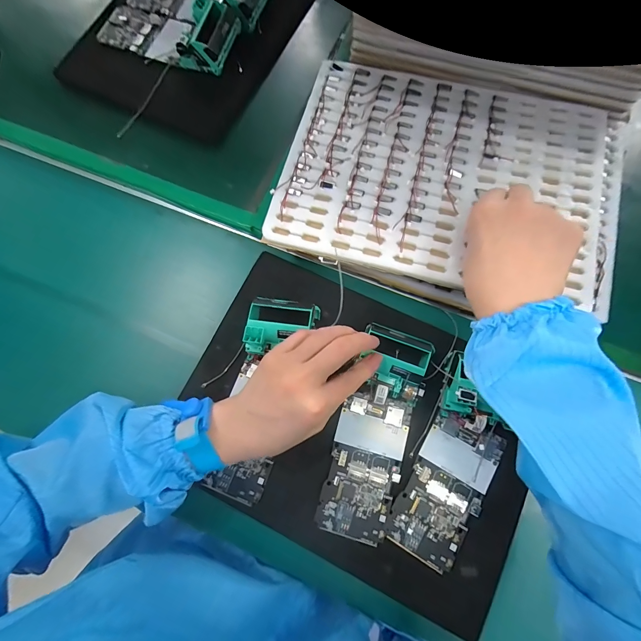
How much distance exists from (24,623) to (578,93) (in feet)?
2.057

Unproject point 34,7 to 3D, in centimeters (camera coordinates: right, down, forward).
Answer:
(-38.0, -41.6, 43.7)

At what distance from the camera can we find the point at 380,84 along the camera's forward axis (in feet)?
1.193

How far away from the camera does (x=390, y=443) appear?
32.1 cm

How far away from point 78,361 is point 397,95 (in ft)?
3.930

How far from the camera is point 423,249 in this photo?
31.7 centimetres

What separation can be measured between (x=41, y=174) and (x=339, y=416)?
29.27 inches

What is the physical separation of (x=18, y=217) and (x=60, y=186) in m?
0.102

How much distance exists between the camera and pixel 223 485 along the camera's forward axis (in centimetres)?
31.6

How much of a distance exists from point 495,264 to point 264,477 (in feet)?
0.909

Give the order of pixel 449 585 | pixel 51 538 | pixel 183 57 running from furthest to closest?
pixel 183 57 > pixel 449 585 > pixel 51 538

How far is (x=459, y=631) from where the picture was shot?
0.281 meters

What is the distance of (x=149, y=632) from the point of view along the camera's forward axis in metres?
0.214

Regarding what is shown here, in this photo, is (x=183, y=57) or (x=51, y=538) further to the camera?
(x=183, y=57)

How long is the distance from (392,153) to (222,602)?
1.437 ft

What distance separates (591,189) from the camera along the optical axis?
1.063 ft

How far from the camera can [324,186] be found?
0.333 metres

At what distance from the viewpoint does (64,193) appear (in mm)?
713

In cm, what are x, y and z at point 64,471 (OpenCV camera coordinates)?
(-19.0, 11.2, 24.5)

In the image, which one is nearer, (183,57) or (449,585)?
(449,585)

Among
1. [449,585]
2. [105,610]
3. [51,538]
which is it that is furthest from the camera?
[449,585]

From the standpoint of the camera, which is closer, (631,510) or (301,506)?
(631,510)

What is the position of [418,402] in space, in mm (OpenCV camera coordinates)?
(97, 81, 326)
